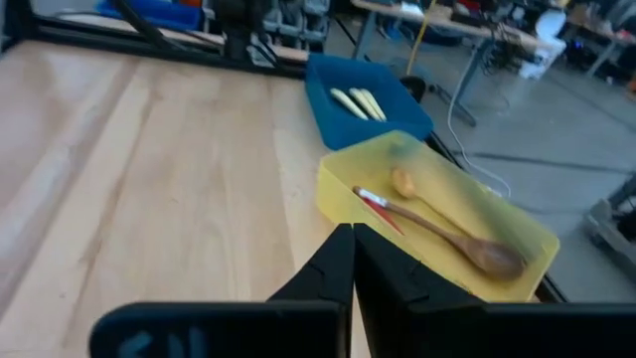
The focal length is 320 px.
The real-world distance between the spot at column 267, row 88 and the spot at column 46, row 39 is approximately 39 centimeters.
The distance between the lens and the spot at column 244, row 236 is 36 centimeters.
Judging by eye, the spot at column 551, row 207 is 223 centimeters from the camera.
Seen from the camera, the spot at column 340, row 278 lies at a depth of 7 centimeters.
Going straight from the spot at column 551, row 207 to the spot at column 244, row 236 covers 254 centimeters.
Ranking the spot at column 46, row 39 and the spot at column 288, row 243 by depth, the farther comes out as the spot at column 46, row 39.
The range from the camera to the spot at column 67, row 250 is 29 centimeters.
